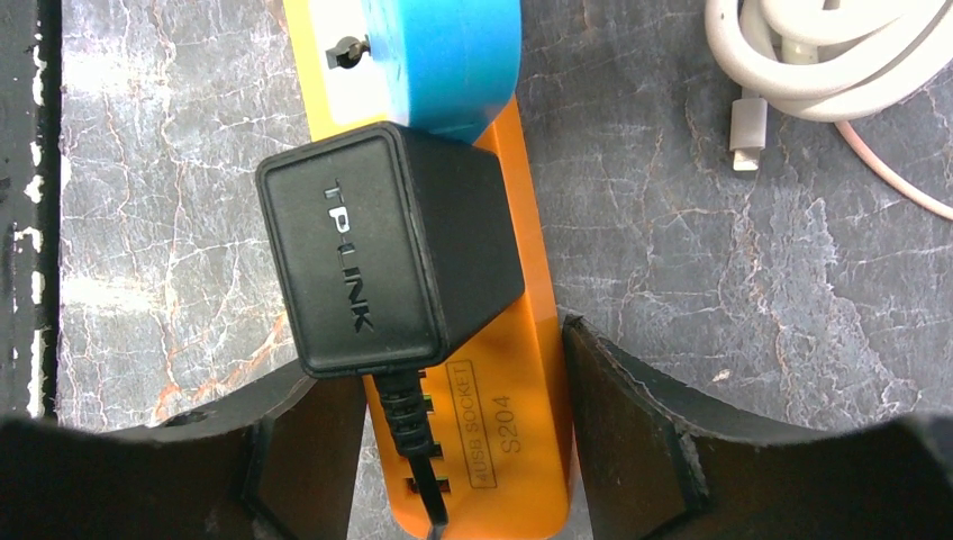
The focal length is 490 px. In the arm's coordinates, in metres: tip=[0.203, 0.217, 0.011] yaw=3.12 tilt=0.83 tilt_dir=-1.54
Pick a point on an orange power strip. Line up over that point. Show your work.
Orange power strip: pixel (501, 422)
Going straight down, the gripper lands at: (468, 326)
Error right in the image ≈ 0.010 m
Error up in the image ≈ -0.019 m
Image right, in the arm's axes = (cos(yaw), sin(yaw)) = (cos(3.12), sin(3.12)) = (-1.000, 0.022)
Image up, in the arm's axes = (-sin(yaw), cos(yaw)) = (-0.022, -1.000)
Move = error right × image right + error up × image up = 0.010 × (-1.000, 0.022) + (-0.019) × (-0.022, -1.000) = (-0.010, 0.019) m
New position = tip + move = (0.203, 0.217) + (-0.010, 0.019) = (0.193, 0.236) m
Length of the move = √((-0.010)² + 0.019²) = 0.021 m
Lined up before the move (within 0.02 m)? 0.021 ≥ 0.02, so no
